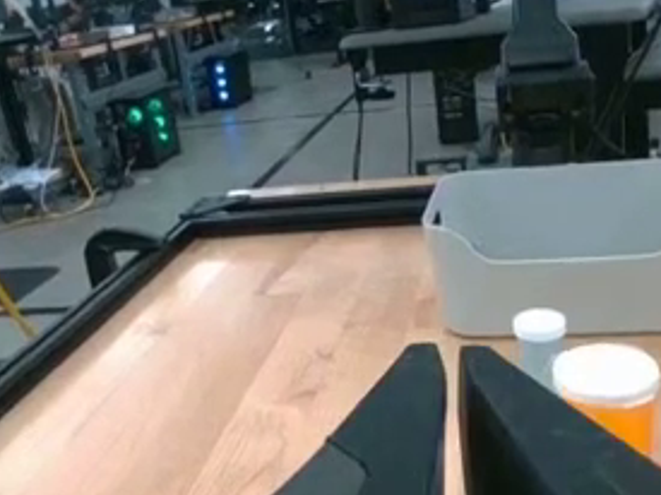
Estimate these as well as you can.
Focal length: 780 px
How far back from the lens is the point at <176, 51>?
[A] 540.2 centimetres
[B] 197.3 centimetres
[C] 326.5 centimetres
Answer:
A
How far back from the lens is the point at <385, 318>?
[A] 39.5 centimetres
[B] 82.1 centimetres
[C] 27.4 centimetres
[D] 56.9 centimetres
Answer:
D
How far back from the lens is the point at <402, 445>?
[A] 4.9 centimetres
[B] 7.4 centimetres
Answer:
B
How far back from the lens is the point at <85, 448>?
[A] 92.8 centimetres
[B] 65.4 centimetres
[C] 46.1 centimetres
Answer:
C
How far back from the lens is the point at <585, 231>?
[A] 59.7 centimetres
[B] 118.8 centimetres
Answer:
A
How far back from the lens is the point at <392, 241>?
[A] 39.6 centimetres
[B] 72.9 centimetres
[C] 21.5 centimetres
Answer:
B
